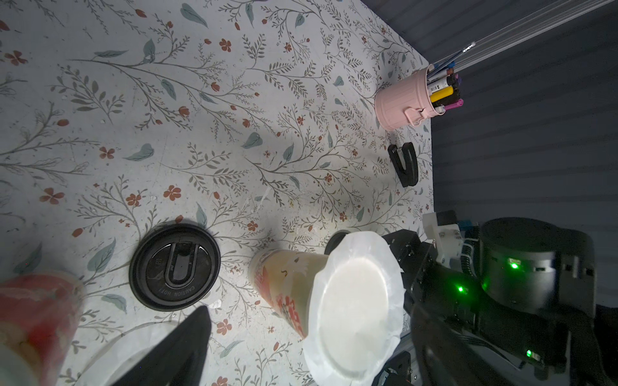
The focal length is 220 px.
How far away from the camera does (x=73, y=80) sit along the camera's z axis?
0.208 metres

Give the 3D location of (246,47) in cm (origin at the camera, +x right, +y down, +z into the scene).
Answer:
(-9.0, -19.9, 31.6)

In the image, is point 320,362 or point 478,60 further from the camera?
point 478,60

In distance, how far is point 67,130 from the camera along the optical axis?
0.204m

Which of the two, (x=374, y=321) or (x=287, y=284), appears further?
(x=287, y=284)

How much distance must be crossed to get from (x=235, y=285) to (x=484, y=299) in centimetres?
27.9

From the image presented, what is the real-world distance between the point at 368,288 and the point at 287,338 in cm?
21.2

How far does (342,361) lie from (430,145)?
63.2cm

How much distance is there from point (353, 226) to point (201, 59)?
35.2cm

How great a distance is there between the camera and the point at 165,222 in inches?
9.68

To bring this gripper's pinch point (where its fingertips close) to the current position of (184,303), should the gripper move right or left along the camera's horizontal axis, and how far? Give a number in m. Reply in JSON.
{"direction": "left", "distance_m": 0.138}

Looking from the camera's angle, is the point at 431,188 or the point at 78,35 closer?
the point at 78,35

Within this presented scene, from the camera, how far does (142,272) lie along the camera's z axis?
8.49 inches

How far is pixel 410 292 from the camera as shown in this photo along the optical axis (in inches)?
9.74

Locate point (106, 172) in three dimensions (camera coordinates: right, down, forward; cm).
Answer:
(-20.4, -2.0, 21.9)

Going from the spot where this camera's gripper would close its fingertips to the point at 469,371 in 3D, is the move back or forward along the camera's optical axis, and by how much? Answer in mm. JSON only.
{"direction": "back", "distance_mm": 34}

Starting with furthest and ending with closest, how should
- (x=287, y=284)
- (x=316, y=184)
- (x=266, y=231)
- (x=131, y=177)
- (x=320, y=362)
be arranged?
1. (x=316, y=184)
2. (x=266, y=231)
3. (x=131, y=177)
4. (x=287, y=284)
5. (x=320, y=362)

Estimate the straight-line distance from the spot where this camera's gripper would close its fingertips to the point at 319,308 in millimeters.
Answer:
66

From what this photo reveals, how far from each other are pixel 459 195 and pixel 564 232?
519mm

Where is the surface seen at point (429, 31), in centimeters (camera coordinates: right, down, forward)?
(31.8, -39.7, 56.7)

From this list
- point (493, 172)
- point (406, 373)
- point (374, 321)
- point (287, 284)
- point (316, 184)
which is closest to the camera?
point (374, 321)

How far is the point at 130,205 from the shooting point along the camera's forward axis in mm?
228

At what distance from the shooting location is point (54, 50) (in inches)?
7.95

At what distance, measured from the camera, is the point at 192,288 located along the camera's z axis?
24.2 centimetres

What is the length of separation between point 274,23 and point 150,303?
1.303 feet

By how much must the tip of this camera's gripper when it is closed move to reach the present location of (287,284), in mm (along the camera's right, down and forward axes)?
(-19, 30, 110)

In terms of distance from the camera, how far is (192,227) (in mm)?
254
